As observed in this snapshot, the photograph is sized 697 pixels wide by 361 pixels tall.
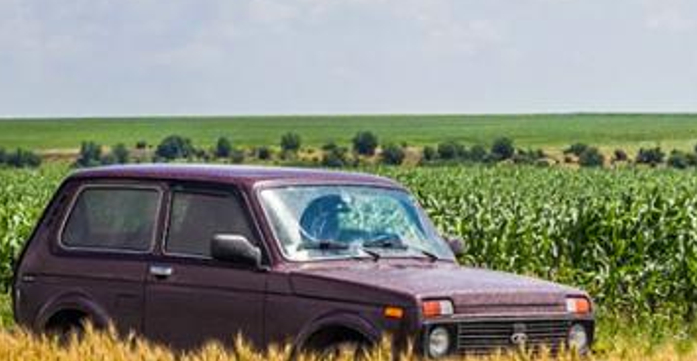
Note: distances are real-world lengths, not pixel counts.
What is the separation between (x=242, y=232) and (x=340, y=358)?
2.22 m

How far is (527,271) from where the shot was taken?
2496cm

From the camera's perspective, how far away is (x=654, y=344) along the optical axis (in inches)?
775

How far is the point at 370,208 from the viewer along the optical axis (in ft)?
42.3

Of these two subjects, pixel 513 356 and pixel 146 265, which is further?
pixel 146 265

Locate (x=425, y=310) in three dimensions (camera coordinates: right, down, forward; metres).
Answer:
(0.49, 0.83, 10.90)

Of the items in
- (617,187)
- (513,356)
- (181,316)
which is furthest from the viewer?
(617,187)

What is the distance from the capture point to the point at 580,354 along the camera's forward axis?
1168 cm

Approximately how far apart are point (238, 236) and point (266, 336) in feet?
2.35

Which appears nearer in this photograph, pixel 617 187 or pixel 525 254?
pixel 525 254

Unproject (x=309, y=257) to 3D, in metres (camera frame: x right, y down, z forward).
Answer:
(-0.27, 0.54, 11.88)

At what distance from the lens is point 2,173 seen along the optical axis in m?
80.2

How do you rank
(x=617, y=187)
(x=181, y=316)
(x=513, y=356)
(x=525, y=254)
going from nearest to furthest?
(x=513, y=356)
(x=181, y=316)
(x=525, y=254)
(x=617, y=187)

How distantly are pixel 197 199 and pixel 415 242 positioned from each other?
5.32 feet

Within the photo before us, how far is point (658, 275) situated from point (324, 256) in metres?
11.5

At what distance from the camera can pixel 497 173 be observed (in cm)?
6885

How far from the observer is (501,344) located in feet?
37.3

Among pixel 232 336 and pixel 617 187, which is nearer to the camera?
pixel 232 336

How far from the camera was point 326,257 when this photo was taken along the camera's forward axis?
11920 millimetres

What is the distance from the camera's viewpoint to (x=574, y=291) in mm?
12115

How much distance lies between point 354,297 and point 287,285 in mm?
608

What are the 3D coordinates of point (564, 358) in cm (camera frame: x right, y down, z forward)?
(132, 109, 1034)

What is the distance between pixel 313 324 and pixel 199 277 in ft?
4.04
